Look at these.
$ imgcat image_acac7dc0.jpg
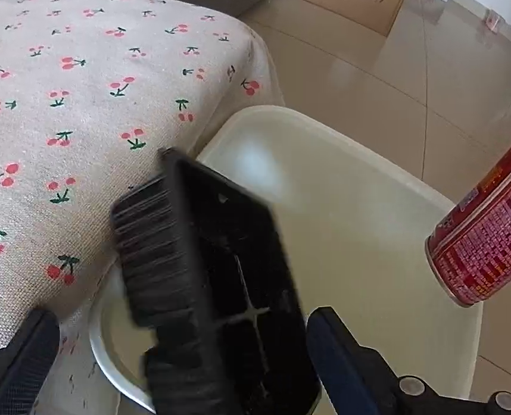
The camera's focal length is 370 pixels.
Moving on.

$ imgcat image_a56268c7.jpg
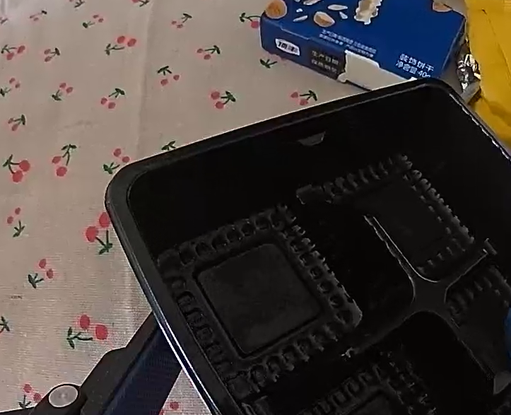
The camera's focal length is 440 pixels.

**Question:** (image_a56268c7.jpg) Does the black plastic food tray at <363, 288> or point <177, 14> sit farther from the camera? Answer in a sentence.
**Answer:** Ranking the black plastic food tray at <363, 288> and point <177, 14> by depth, the farther comes out as point <177, 14>.

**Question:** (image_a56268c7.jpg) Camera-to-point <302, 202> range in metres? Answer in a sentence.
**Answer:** Seen from the camera, point <302, 202> lies at a depth of 0.127 m.

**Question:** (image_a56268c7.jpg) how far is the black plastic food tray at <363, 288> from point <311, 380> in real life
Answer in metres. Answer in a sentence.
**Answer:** The direct distance between point <311, 380> and the black plastic food tray at <363, 288> works out to 0.030 m.

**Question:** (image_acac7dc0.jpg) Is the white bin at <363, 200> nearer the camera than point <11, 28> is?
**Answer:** No.

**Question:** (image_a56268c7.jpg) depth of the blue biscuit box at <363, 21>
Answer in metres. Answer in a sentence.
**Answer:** The picture puts the blue biscuit box at <363, 21> at a depth of 0.186 m.

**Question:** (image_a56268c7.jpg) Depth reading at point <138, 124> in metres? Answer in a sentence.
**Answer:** Point <138, 124> has a depth from the camera of 0.197 m.

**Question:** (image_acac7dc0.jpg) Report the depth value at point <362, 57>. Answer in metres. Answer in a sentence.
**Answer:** The camera depth at point <362, 57> is 0.903 m.

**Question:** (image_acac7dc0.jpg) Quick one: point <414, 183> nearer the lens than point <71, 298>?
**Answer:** No.

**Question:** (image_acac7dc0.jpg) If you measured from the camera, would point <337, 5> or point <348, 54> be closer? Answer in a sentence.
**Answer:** Checking point <337, 5> against point <348, 54>, the one with less depth is point <348, 54>.

